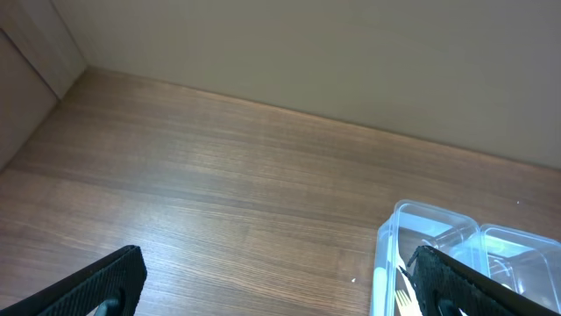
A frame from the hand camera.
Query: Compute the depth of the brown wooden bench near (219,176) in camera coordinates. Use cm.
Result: approx. 55.6 cm
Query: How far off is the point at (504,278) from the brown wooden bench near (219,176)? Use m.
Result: approx. 0.534 m
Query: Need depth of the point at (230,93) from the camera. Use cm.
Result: approx. 65.2 cm
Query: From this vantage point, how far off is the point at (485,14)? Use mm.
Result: approx. 387 mm
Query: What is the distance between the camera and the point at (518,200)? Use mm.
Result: approx. 559 mm
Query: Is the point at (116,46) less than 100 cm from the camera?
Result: yes
